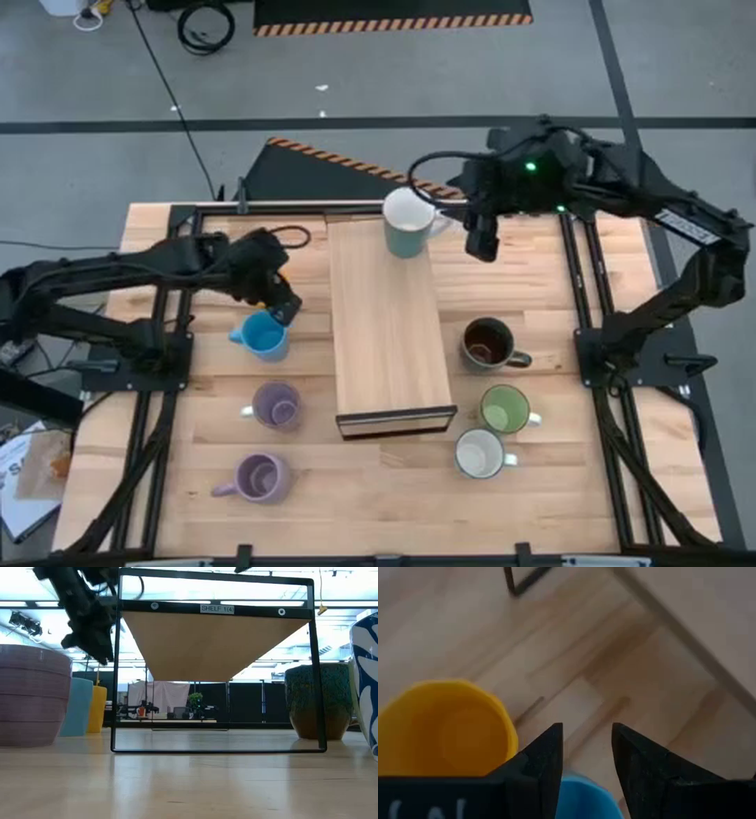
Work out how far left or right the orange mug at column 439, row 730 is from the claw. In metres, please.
0.132 m left

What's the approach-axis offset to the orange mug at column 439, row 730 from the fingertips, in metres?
0.088 m

